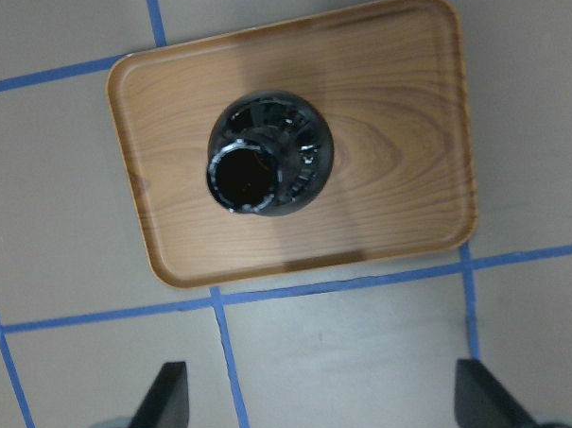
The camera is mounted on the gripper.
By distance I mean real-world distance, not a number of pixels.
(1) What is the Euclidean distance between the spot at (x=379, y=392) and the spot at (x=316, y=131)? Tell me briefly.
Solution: About 0.307 metres apart.
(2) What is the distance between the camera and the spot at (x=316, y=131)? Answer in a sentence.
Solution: I'd estimate 0.259 metres.
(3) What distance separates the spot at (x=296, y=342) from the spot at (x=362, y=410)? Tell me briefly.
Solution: approx 0.101 metres
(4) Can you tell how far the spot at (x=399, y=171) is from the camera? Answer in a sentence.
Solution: The spot at (x=399, y=171) sits about 0.394 metres away.
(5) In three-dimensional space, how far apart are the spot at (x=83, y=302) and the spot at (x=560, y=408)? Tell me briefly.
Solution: About 0.493 metres.
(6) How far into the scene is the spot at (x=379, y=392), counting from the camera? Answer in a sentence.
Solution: It's 0.446 metres away.
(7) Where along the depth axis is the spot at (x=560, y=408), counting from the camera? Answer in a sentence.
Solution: The camera is 0.438 metres from the spot at (x=560, y=408).
